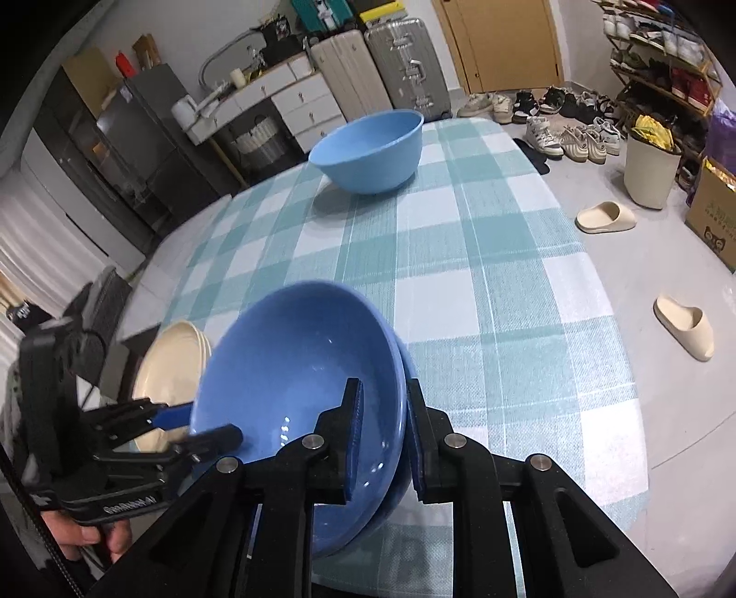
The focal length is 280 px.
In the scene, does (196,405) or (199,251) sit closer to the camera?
(196,405)

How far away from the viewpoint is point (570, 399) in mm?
170

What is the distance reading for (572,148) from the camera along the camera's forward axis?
84.8 centimetres

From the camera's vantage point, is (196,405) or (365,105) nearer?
(196,405)

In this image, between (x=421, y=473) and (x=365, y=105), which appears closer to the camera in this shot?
(x=421, y=473)

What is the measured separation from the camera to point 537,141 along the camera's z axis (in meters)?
0.942

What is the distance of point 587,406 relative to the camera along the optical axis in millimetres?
161

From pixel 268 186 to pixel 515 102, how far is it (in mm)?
1621

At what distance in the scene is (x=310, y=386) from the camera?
19.2cm

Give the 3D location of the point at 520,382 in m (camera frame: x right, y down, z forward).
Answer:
(0.106, 0.048, 0.192)

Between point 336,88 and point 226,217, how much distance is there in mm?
1252

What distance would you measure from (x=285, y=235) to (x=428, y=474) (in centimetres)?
41.3

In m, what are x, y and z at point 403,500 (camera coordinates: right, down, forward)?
(0.017, 0.133, 0.176)

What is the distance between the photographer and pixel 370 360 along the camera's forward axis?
0.516ft

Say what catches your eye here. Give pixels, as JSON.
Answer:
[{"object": "bin", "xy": [650, 169]}]

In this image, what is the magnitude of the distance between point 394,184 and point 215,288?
0.328m

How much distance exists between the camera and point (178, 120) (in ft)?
3.840

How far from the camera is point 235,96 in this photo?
1.132 meters
